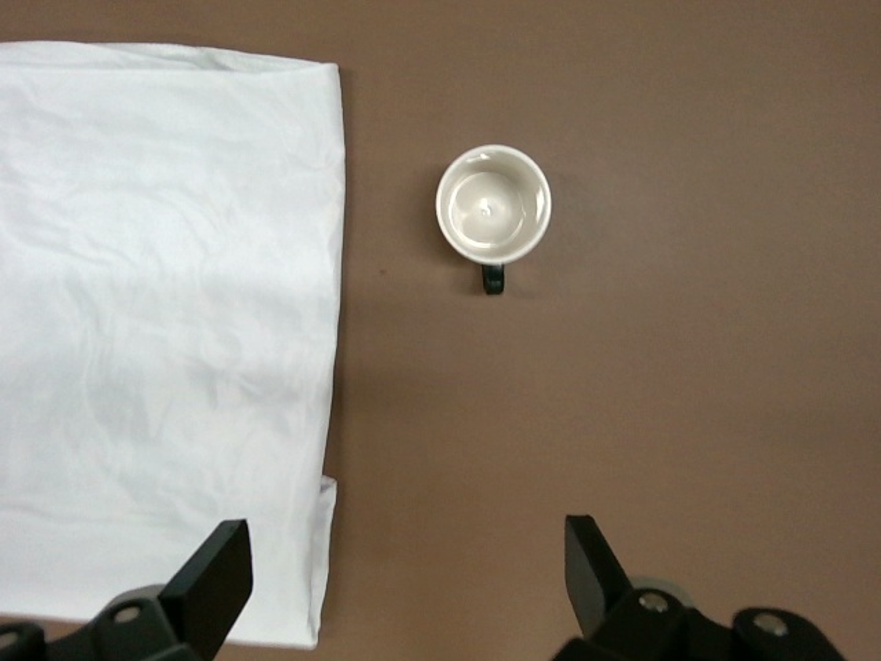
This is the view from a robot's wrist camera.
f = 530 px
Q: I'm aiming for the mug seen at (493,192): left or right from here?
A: Right
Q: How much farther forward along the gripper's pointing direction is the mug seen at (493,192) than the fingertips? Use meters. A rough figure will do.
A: 0.37 meters
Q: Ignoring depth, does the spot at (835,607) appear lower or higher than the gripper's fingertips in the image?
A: Lower
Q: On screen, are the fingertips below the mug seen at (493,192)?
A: Yes
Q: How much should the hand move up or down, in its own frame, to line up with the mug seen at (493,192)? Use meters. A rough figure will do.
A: Up by 0.15 meters
